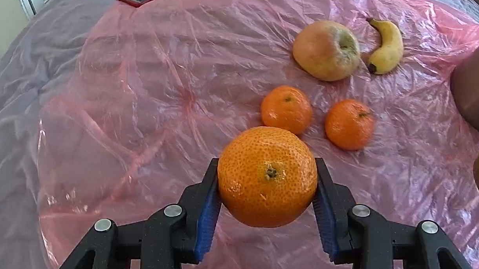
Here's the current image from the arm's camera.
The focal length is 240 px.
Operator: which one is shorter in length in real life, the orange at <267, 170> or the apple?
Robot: orange
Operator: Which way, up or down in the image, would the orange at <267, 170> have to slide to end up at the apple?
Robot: up
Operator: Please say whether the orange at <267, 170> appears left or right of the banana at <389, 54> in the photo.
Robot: left
